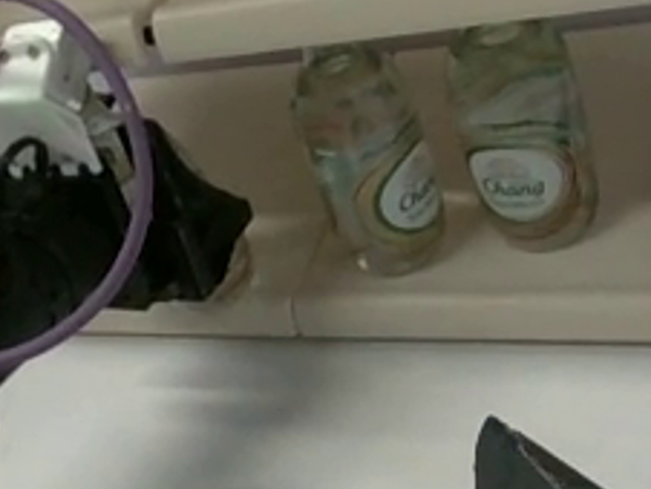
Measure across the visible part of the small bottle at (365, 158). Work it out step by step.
Actual span ≈ 5.8 cm
Opposite edges: (319, 176), (421, 138)
Span in the image = √((421 − 319)² + (176 − 138)²) = 109 px
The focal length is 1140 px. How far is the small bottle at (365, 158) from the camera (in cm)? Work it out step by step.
Distance from the camera = focal length × actual span ÷ span in the image = 1140 × 5.8 ÷ 109 = 60.7 cm
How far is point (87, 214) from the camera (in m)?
0.540
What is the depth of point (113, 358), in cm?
73.6
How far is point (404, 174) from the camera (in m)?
0.605
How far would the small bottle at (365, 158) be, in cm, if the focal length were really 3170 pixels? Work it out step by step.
Distance from the camera = focal length × actual span ÷ span in the image = 3170 × 5.8 ÷ 109 = 168.7 cm
